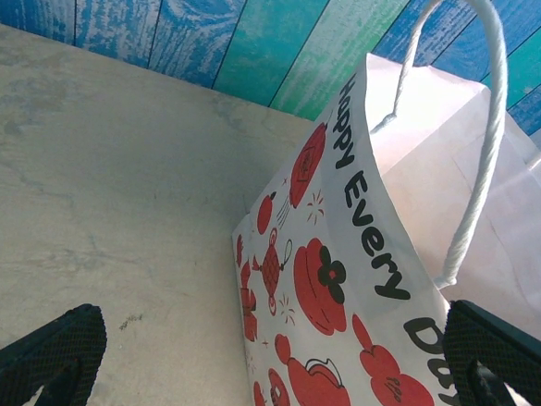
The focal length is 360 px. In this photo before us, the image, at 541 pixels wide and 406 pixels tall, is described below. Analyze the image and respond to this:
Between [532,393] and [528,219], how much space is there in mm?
215

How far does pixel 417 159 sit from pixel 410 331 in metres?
0.188

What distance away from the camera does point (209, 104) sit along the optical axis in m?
0.507

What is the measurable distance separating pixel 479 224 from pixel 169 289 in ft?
0.912

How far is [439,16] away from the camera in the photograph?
467 millimetres

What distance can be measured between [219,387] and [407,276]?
0.252 meters

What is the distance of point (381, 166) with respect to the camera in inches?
12.45

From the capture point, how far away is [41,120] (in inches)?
15.28

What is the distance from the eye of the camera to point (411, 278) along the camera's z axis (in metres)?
0.147

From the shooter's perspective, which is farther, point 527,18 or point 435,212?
point 527,18

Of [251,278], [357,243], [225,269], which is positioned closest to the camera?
[357,243]

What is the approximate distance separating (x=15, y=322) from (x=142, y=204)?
0.153 metres

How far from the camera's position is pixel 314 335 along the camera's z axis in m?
0.223

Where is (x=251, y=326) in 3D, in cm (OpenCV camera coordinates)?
(-1.8, 11.2, 32.7)

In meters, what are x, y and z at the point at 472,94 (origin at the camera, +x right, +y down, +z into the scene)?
(0.146, -0.079, 0.258)

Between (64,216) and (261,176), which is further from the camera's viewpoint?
(261,176)

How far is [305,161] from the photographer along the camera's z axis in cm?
24.8

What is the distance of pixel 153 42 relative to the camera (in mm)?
478

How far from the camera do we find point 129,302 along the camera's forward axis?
33.6cm

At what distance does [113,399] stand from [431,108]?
33.9 cm

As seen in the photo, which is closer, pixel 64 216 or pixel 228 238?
pixel 64 216

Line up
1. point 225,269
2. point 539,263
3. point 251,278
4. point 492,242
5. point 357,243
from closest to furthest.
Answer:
point 357,243 < point 539,263 < point 492,242 < point 251,278 < point 225,269

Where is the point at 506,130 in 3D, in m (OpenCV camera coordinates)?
(0.163, -0.050, 0.246)
